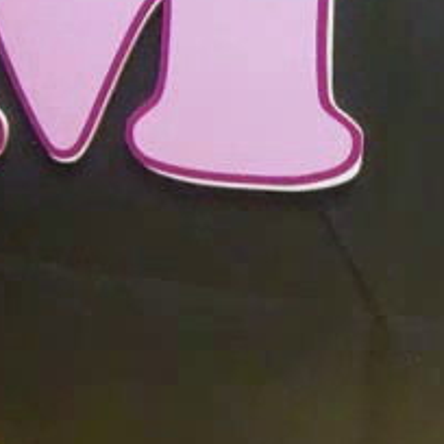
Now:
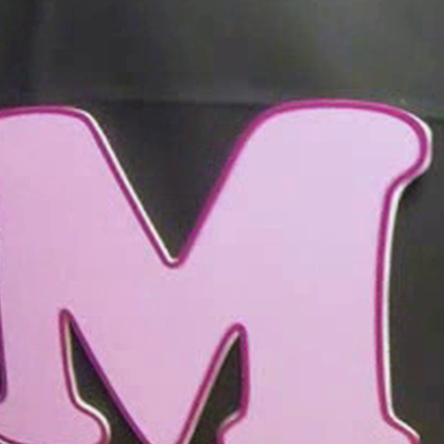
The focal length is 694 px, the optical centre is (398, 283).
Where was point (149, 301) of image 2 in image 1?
out of view
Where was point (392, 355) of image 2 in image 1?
[337, 31]
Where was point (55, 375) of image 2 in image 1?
out of view
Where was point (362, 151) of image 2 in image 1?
out of view
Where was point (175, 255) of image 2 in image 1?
out of view
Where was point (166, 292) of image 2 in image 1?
out of view
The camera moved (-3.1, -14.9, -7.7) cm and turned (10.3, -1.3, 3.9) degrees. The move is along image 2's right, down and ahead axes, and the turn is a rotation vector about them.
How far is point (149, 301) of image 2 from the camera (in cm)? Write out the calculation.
Match in image 1: out of view, so can't triangulate
Estimated depth ≈ 47.4 cm
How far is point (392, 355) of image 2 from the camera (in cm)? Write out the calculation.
Match in image 1: (337, 31)
Lens distortion: too large to triangulate
Estimated depth ≈ 49.4 cm
